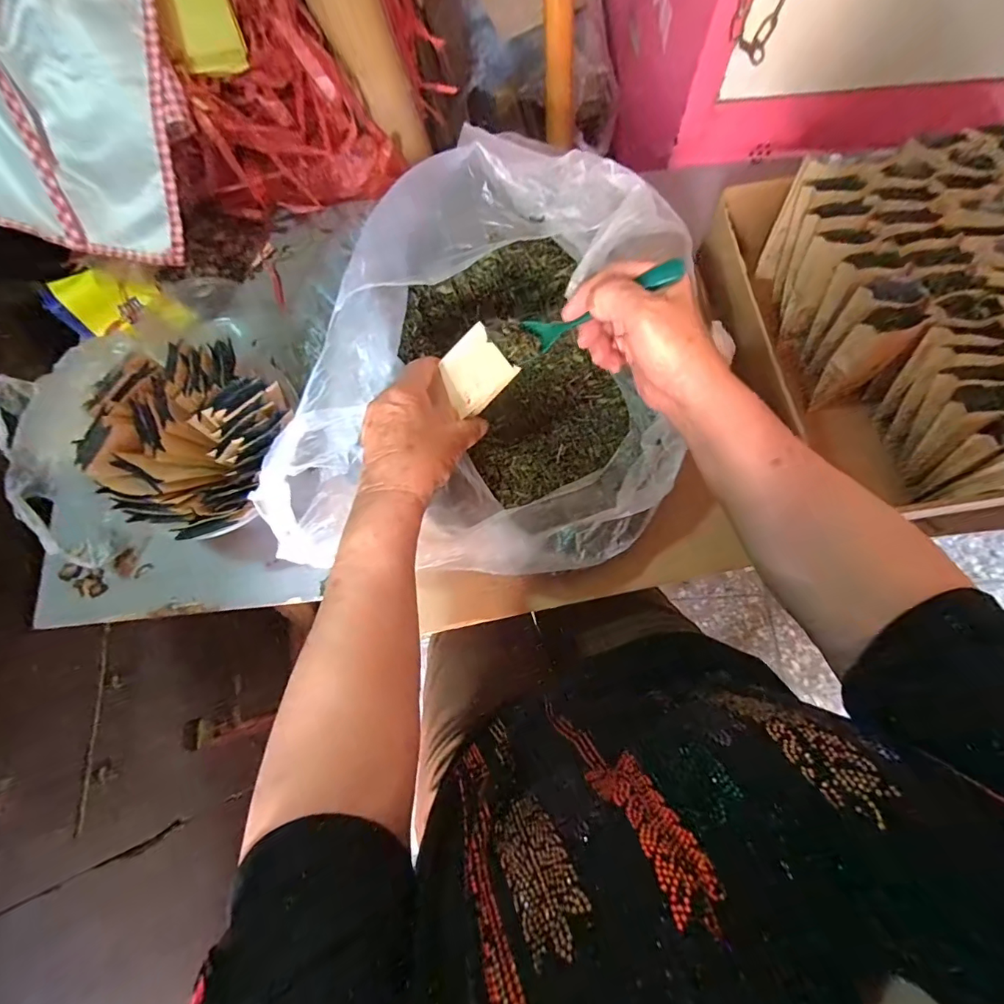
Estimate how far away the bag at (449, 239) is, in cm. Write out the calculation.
Opposite edges: (470, 127), (470, 571)
Physical size: about 38.2 cm
Apparent size = 571 - 127 = 444 px
Focal length: about 480 px
Distance = focal length * physical size / apparent size = 480 * 38.2 / 444 = 41.3 cm
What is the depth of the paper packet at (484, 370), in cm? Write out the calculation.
Opposite edges: (450, 401), (500, 351)
Physical size: about 5.5 cm
Apparent size = sqrt((500 - 450)^2 + (401 - 351)^2) = 71 px
Distance = focal length * physical size / apparent size = 480 * 5.5 / 71 = 37.2 cm
